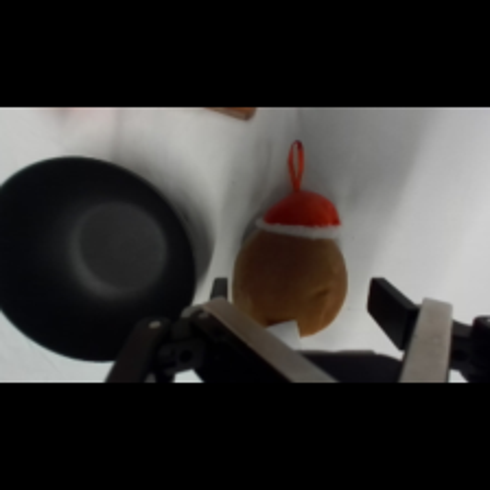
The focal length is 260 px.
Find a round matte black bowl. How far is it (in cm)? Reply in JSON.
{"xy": [90, 250], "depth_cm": 26.6}
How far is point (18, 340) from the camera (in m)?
0.299
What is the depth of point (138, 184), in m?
0.221
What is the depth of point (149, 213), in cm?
25.6
